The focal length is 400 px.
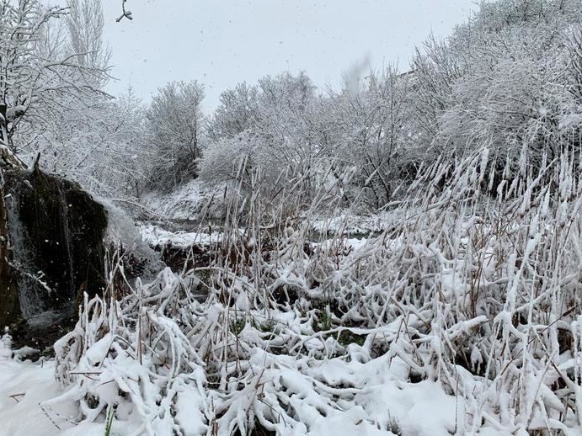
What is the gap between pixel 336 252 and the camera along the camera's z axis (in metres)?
3.41

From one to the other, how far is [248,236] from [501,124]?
9142mm

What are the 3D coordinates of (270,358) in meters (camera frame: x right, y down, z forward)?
(-0.10, 0.67, 1.93)

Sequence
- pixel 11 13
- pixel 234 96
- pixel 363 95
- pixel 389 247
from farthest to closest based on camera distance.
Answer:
1. pixel 234 96
2. pixel 363 95
3. pixel 11 13
4. pixel 389 247

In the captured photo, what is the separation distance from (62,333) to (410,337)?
261 cm

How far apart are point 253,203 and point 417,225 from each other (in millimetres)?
1113

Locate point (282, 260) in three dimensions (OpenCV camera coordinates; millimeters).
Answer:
(-68, 346, 3291)

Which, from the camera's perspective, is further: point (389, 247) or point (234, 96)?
point (234, 96)

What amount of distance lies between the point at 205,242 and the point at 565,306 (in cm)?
504

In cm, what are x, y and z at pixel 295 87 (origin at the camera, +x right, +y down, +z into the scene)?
(27, -828, 2575)

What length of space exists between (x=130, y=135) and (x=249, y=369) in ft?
39.4

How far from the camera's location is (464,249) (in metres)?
2.66

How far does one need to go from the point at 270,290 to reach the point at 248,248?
0.60m

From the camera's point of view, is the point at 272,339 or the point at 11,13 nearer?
the point at 272,339

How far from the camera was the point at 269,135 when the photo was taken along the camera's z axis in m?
17.3

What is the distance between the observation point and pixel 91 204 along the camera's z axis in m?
4.35

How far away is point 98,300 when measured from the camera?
2.06 meters

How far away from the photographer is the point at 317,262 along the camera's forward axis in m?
3.13

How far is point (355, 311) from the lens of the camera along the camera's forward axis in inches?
107

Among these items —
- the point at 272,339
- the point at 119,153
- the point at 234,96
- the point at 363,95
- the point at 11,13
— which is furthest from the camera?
the point at 234,96

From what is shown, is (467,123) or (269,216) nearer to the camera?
(269,216)

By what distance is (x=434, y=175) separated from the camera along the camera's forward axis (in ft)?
10.1

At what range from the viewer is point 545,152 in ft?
7.08
